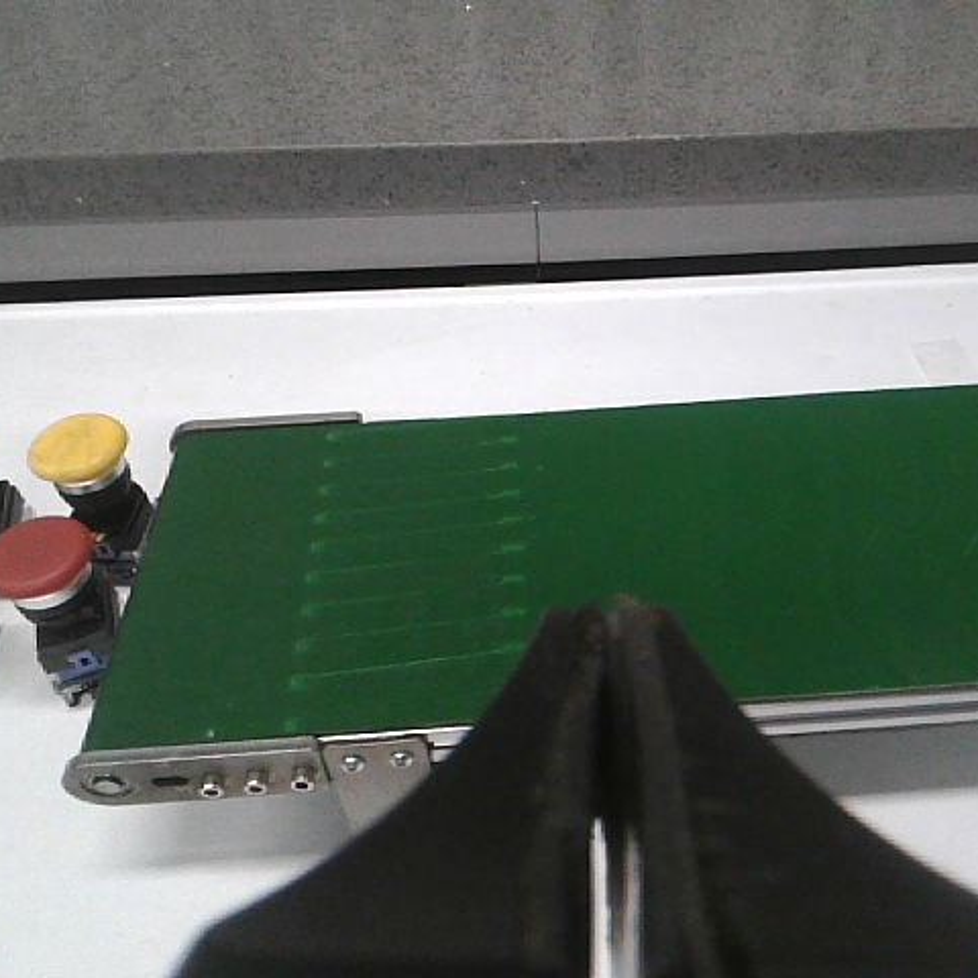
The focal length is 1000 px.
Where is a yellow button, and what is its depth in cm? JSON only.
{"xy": [82, 447], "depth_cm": 41.0}
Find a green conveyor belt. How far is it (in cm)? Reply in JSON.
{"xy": [345, 575], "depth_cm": 37.0}
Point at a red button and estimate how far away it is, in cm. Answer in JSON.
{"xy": [37, 559], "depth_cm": 36.8}
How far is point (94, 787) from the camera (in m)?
0.322
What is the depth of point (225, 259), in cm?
60.0
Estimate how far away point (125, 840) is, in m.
0.370
